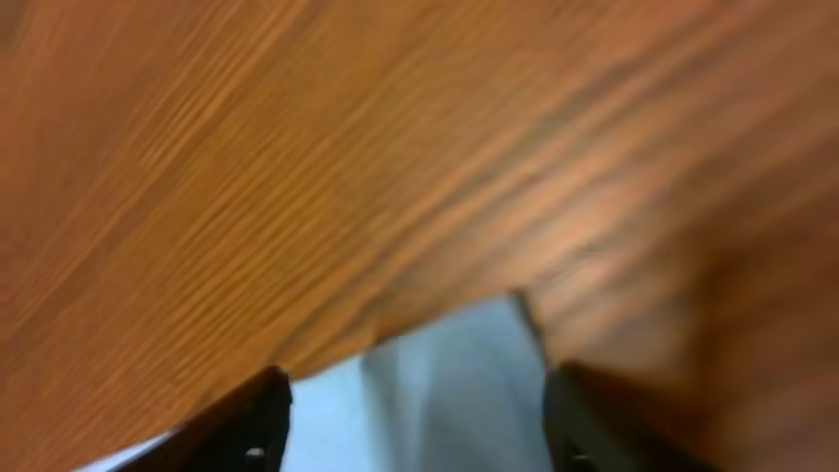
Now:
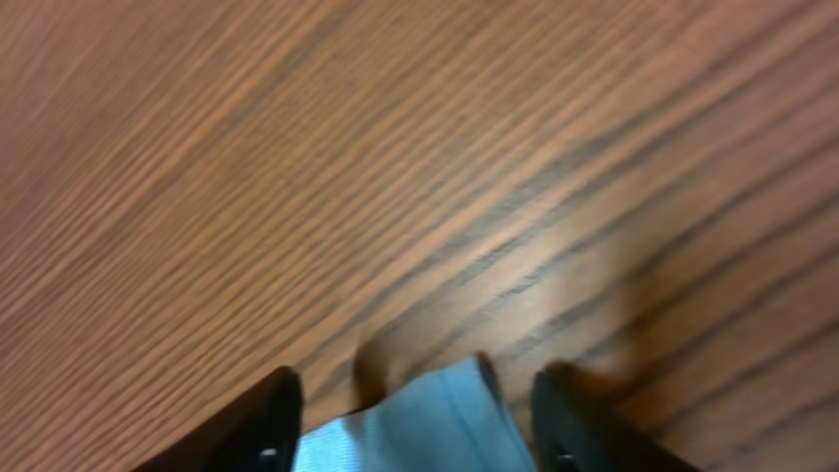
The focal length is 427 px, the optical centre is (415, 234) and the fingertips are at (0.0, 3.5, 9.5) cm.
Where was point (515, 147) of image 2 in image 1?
[538, 77]
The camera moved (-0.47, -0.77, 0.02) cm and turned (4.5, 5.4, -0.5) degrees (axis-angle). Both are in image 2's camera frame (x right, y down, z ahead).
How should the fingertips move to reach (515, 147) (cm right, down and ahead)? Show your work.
Match in image 1: (538, 77)
Lens distortion: small
Without the rotation = (538, 77) rotated by (-4.5, -5.4, 0.5) degrees = (494, 118)
Shift in y = 118 - 147 = -29 px
Pixels from centre = 118 - 234 = -116 px
Depth = (focal length × move down - pixels from centre × move ahead) / shift = (427 × (-0.77) - (-116) × 0.02) / (-29) = (-328.79 - (-2.32)) / (-29) = -326.47 / (-29) = 11.3 cm
Right of the camera = (x - centre x) × depth / focal length = (515 - 415) × 11.3 / 427 = 2.6 cm
Down from the camera = (y - centre y) × depth / focal length = (147 - 234) × 11.3 / 427 = -2.3 cm
From the fingertips = (right, down, depth) - fingertips = (2.6, -2.3, 11.3) - (0.0, 3.5, 9.5) = (2.6, -5.8, 1.8) cm
Between the fingers? no
